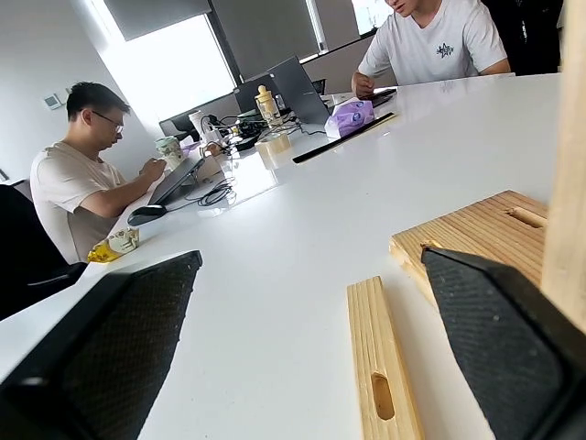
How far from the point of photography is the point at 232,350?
0.245 meters

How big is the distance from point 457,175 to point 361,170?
0.161 m

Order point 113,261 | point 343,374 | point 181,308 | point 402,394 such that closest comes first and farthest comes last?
point 181,308, point 402,394, point 343,374, point 113,261

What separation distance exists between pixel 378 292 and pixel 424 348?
0.051 meters

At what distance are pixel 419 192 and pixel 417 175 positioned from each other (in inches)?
2.05

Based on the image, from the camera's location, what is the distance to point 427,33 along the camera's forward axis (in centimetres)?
99.3

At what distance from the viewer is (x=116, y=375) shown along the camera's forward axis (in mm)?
58

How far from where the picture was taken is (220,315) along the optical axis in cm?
28.8

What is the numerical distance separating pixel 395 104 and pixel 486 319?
33.60 inches

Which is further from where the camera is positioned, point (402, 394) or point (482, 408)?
point (402, 394)

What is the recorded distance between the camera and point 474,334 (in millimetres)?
69

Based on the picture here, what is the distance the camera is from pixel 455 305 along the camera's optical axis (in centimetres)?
7.9

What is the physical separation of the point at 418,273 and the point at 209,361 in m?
0.192

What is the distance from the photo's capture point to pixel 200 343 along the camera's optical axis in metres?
0.264

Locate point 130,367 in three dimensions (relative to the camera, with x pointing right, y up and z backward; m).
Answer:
(-0.038, -0.029, -0.062)

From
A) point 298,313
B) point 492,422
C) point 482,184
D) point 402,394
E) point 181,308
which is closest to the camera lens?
point 492,422

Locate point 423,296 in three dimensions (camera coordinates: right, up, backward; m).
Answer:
(0.098, -0.047, -0.225)

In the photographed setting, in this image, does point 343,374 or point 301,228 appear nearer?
point 343,374

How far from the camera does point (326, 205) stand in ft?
1.384

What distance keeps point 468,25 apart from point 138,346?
126.6 centimetres

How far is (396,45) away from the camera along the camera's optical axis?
107.7 centimetres

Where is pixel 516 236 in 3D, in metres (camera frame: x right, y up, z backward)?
(0.168, 0.001, -0.218)

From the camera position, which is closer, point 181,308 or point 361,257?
point 181,308
